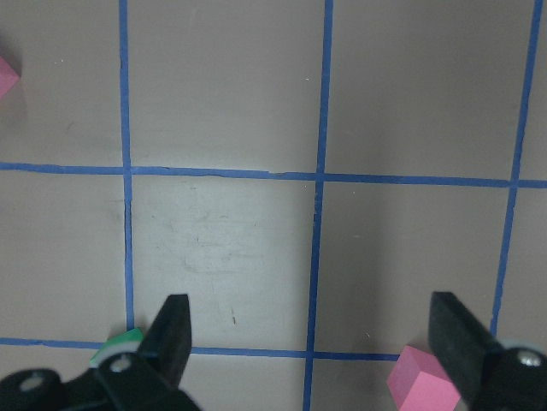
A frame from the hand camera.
Checking: how far is the spot at column 338, row 262 from my camera right now?
That's 51.1 centimeters.

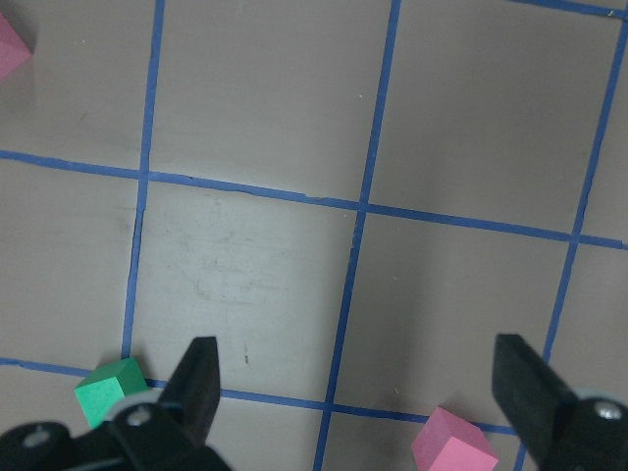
Checking: how far is the spot at column 506, row 388 from my camera right now?
That's 13.3 centimeters.

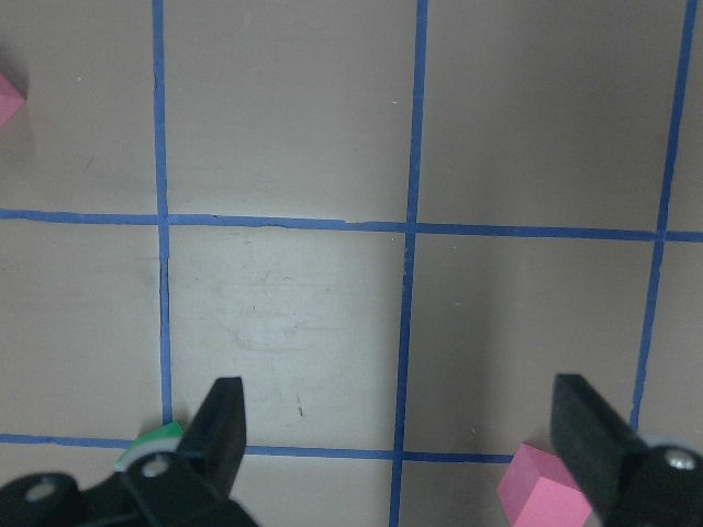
Checking: how far is the spot at column 534, row 370 from my camera right now?
That's 51.6 centimeters.

